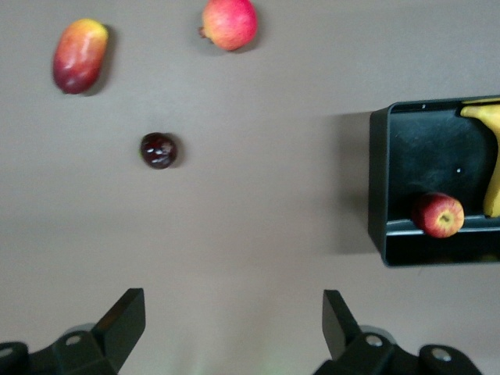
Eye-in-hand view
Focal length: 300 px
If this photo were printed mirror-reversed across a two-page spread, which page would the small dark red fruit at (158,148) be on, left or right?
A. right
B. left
A

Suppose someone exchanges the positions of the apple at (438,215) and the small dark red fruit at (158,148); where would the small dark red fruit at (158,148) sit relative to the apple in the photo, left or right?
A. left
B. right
B

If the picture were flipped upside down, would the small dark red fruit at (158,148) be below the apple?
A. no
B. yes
B

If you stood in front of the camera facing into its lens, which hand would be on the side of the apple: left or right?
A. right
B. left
B

